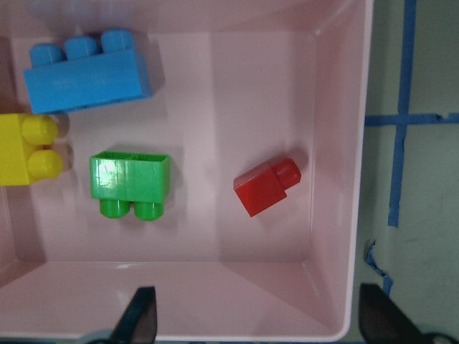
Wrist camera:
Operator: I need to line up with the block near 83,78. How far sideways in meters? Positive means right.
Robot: -0.134
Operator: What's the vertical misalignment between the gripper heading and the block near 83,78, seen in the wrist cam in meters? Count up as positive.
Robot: 0.121
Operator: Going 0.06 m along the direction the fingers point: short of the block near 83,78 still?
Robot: yes
